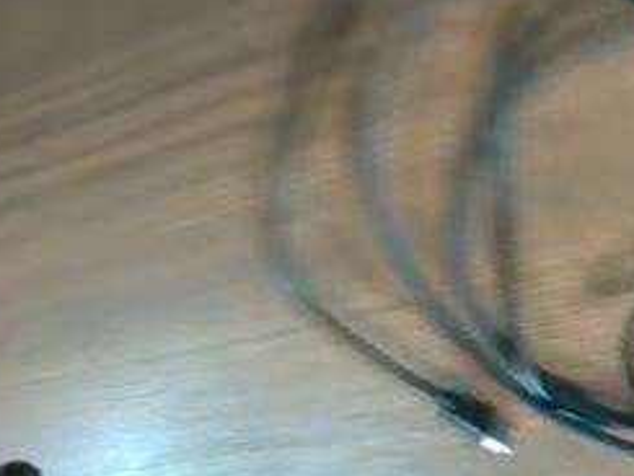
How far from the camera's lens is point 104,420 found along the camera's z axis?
0.333 m

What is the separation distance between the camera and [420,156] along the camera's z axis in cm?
24.1

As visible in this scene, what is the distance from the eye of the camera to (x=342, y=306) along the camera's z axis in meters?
0.269

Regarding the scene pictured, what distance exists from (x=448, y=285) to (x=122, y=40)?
0.130 metres

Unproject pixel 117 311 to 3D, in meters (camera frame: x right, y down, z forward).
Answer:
(-0.070, 0.026, 0.312)

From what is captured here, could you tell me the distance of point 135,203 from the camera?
11.54 inches

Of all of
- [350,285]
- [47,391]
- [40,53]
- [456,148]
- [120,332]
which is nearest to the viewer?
[456,148]

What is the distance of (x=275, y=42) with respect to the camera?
9.85 inches

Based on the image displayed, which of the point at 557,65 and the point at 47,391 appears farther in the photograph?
the point at 47,391

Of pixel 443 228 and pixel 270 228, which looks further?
pixel 270 228

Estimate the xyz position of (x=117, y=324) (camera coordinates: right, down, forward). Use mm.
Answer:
(-71, 31, 314)

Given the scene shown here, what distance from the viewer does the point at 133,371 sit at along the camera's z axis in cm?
31.9

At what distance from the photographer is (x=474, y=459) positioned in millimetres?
265

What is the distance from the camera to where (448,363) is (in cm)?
25.8

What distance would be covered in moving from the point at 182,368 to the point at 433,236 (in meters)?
0.112

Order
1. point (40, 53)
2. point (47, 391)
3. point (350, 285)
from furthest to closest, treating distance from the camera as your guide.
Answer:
1. point (47, 391)
2. point (40, 53)
3. point (350, 285)

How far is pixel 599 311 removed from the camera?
23.1 cm

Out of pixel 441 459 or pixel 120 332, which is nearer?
pixel 441 459

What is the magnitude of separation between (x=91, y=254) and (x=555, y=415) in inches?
6.66

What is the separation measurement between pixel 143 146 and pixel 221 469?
4.75 inches

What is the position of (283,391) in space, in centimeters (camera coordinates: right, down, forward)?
(-1.1, 5.2, 29.1)

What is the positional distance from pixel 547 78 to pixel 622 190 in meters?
0.036

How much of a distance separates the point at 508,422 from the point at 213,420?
0.109 metres
